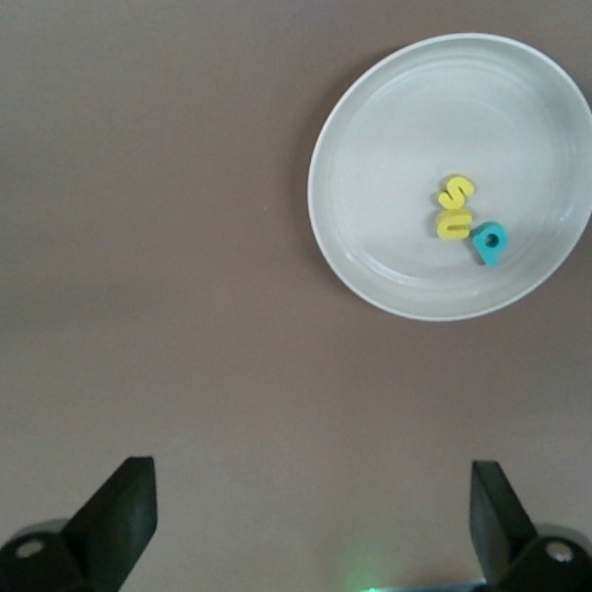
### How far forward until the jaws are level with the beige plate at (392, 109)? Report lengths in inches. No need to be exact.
Depth-wise, along the approach, the beige plate at (392, 109) lies in front of the fingers by 8 in.

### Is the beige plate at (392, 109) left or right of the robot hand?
To reach the beige plate at (392, 109), the hand has to go right.

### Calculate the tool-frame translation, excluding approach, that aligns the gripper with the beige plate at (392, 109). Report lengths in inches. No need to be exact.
The sideways and vertical offset from the gripper's axis to the beige plate at (392, 109) is 1 in to the right and 6 in up.

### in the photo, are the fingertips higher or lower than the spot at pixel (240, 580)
The fingertips are higher in the photo.

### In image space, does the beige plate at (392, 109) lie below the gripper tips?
No.

